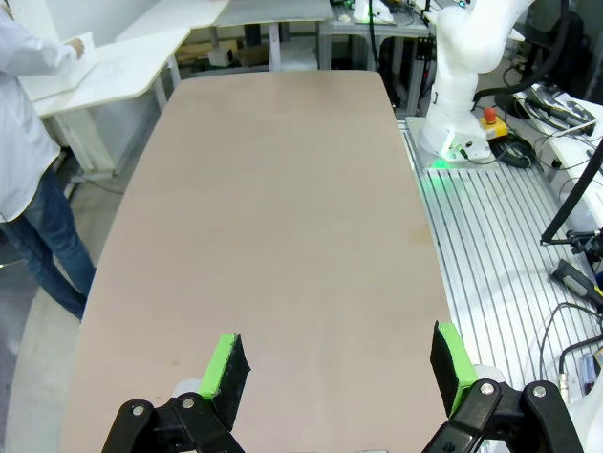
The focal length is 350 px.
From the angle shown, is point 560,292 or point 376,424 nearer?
point 376,424

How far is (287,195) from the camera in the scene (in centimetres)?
65.0

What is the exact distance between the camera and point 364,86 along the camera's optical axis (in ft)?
2.950

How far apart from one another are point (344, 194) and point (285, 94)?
1.293 feet

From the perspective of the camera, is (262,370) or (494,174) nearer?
(262,370)

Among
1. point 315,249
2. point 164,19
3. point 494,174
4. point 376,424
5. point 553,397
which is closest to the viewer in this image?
point 553,397

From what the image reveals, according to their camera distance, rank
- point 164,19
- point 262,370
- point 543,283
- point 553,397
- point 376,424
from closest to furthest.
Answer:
1. point 553,397
2. point 376,424
3. point 262,370
4. point 543,283
5. point 164,19

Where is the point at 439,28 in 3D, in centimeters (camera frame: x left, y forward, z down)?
(-31.8, 67.0, -46.2)

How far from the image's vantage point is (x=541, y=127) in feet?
2.885

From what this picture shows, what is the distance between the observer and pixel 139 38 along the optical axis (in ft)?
4.377

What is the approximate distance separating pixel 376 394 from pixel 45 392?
166.4 centimetres

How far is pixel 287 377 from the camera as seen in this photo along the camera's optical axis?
0.443m

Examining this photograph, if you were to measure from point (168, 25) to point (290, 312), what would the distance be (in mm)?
1912

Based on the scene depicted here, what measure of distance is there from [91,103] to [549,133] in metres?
1.502

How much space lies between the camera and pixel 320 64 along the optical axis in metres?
1.886

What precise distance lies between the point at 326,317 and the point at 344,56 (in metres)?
2.552

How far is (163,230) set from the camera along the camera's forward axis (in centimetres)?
60.9

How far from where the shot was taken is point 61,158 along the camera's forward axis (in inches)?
84.79

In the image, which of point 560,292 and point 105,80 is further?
point 105,80

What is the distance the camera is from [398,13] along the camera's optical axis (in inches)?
71.57

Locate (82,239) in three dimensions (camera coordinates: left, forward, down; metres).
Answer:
(1.283, 1.754, 0.070)

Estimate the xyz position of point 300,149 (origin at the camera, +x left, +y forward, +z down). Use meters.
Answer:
(0.002, 0.732, -0.165)

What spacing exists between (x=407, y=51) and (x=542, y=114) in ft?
4.487
